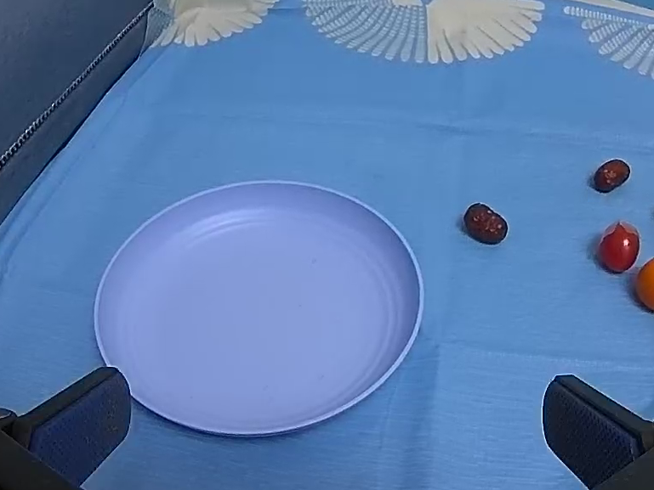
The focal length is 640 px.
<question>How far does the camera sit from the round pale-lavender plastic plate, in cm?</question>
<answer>It's roughly 39 centimetres from the lens.</answer>
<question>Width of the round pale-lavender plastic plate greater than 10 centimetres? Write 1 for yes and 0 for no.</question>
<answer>1</answer>
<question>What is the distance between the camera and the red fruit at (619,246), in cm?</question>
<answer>Its depth is about 39 centimetres.</answer>
